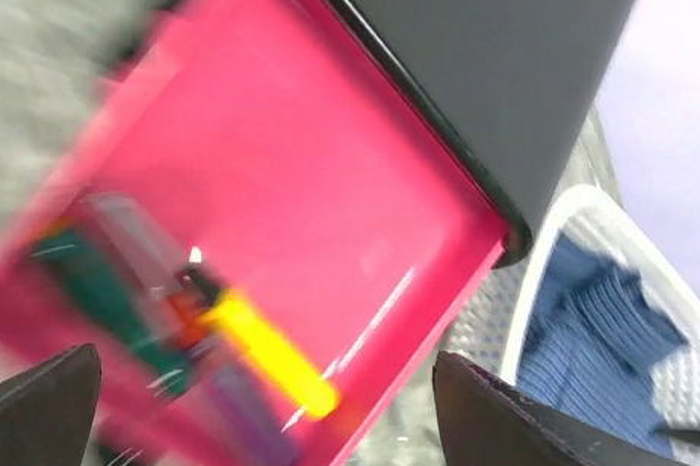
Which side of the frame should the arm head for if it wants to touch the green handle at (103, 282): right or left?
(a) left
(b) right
(a) left
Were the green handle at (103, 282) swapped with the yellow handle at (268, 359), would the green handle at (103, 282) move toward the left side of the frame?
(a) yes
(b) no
(b) no
